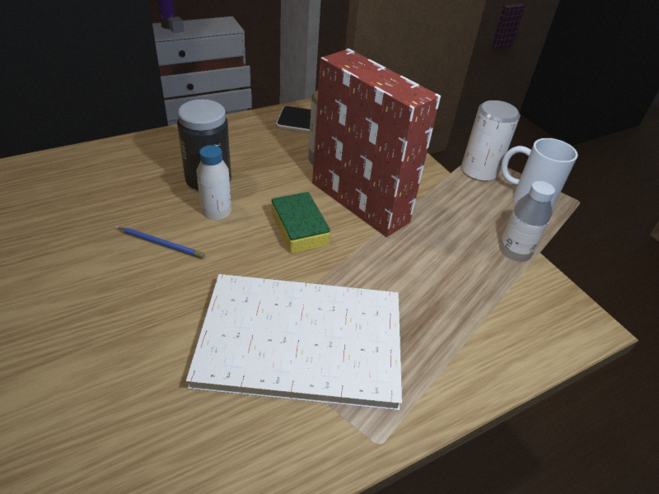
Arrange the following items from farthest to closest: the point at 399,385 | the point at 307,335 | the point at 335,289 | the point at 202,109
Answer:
the point at 202,109 → the point at 335,289 → the point at 307,335 → the point at 399,385

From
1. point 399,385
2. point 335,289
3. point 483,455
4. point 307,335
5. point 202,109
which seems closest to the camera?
point 399,385

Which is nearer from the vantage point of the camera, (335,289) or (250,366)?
(250,366)

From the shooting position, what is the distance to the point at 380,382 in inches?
23.15

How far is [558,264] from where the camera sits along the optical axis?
2105mm

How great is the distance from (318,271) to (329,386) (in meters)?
0.190

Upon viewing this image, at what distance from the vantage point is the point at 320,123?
78.1cm

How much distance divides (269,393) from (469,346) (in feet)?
0.830

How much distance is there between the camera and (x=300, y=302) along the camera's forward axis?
2.174 feet

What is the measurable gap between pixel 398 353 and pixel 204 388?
0.224 metres

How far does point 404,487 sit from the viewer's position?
4.668ft

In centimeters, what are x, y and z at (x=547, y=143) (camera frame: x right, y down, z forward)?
(34.6, -16.4, 83.6)

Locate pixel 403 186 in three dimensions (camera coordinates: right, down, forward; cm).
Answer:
(10.3, -8.4, 73.2)

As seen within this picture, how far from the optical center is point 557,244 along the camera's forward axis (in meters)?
2.194

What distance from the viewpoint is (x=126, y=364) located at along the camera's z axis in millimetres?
599

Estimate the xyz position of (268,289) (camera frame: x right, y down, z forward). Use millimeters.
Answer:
(-79, 54, 675)

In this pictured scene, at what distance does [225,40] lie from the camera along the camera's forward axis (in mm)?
2240

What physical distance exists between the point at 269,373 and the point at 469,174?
51.9cm

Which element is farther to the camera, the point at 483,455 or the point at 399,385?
the point at 483,455

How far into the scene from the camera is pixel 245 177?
86.7cm

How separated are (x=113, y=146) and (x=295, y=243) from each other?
402 mm

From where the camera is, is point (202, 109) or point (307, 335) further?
point (202, 109)

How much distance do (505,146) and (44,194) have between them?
728 mm
